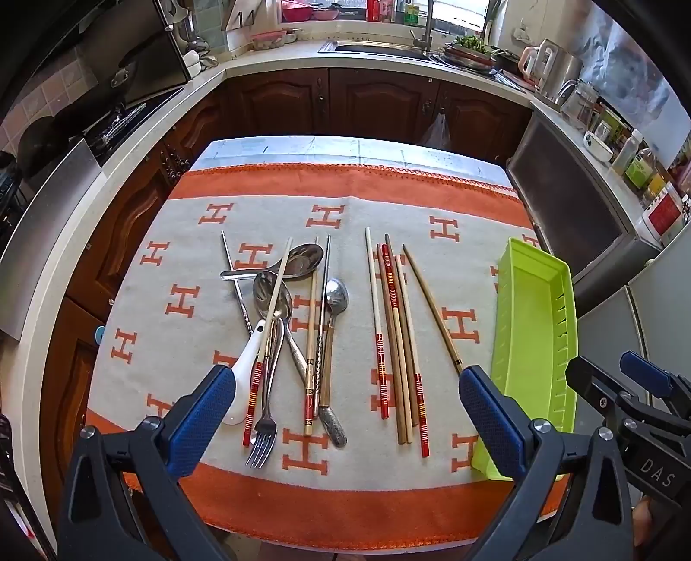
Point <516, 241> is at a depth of 30.4 centimeters.
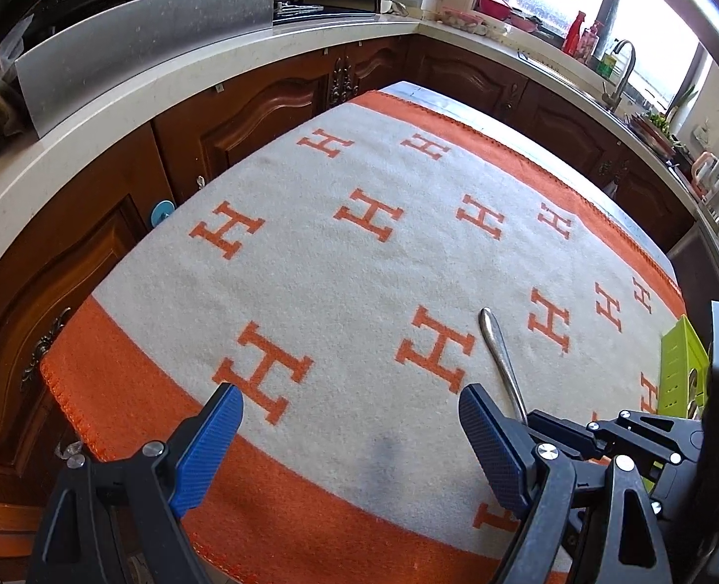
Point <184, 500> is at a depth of 5.7 centimeters.
